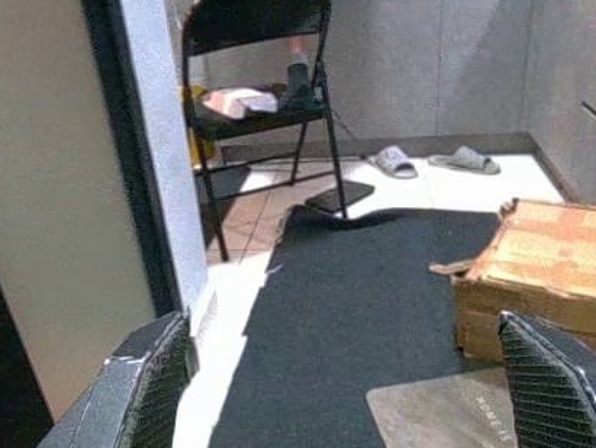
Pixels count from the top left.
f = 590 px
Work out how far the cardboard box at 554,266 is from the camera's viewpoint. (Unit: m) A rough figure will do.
Maybe 1.11 m.
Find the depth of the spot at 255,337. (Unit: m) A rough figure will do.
I'd say 1.29 m.
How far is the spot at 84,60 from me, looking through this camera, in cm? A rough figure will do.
It's roughly 91 cm from the lens.
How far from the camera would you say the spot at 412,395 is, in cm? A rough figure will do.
Approximately 109 cm.
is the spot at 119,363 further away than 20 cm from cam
no
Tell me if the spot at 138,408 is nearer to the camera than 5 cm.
no
